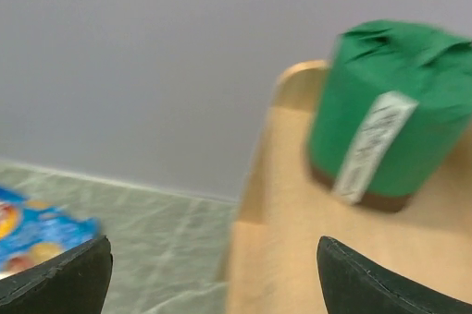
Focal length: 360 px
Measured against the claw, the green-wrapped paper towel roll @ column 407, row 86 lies right.
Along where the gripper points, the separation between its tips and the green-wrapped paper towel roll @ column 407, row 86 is 12 cm.
